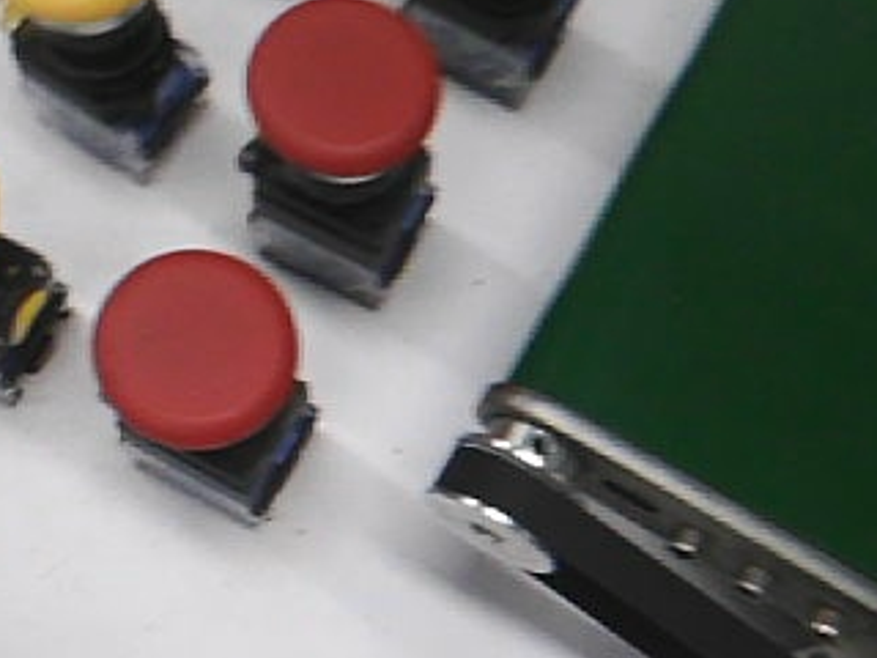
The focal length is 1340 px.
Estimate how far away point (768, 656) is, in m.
0.251
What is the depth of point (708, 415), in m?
0.246
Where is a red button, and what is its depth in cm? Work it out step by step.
Position in the image: (343, 72)
Endpoints: (248, 87), (439, 87)
Apparent size = 439 - 248 = 191 px
Actual size ≈ 3.7 cm
Distance = focal length · actual size / apparent size = 1340 · 3.7 / 191 = 26.0 cm
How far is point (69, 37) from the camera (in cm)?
28.0
